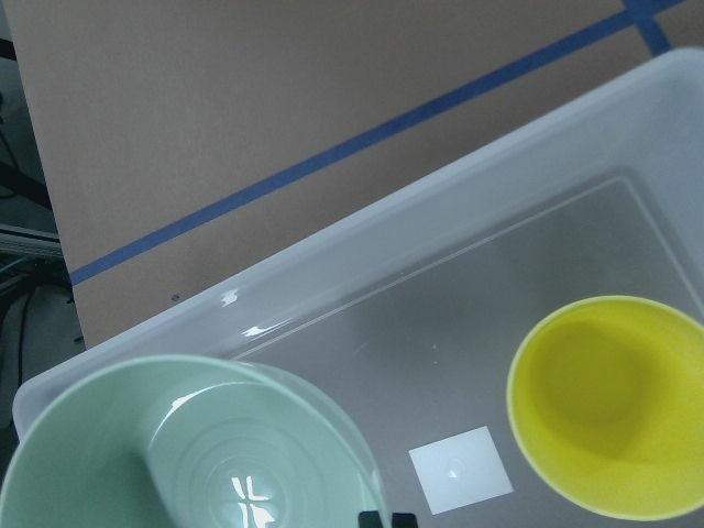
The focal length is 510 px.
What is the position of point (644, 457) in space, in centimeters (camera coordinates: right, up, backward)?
(13.1, -8.5, -22.8)

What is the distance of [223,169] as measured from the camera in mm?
337

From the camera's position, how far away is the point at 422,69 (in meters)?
0.304

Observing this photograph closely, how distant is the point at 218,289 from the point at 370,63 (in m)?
0.182

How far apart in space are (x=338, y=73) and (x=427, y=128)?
69 mm

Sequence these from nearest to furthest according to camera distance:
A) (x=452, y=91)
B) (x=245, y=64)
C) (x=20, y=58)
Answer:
(x=452, y=91), (x=245, y=64), (x=20, y=58)

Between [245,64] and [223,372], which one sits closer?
[223,372]

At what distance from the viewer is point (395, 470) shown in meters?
0.284

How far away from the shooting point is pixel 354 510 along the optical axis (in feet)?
0.615

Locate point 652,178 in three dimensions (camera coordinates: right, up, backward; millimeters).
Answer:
(151, 44, -257)

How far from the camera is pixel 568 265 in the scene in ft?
0.880

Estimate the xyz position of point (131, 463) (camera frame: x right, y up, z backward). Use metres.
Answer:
(-0.087, -0.078, -0.202)

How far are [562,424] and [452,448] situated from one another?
5.8cm

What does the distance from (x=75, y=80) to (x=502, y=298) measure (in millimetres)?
346

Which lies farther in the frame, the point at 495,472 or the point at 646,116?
the point at 495,472

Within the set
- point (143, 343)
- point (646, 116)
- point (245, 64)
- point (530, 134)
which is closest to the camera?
point (530, 134)

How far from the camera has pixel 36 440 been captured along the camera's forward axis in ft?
0.560

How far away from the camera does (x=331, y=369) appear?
0.300 m

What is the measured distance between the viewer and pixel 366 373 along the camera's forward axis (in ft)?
0.964

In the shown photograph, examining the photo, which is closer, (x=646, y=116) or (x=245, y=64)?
(x=646, y=116)

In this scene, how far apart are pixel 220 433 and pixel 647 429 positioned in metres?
0.195

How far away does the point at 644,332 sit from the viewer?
0.807 feet

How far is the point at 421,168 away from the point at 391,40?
3.31 inches
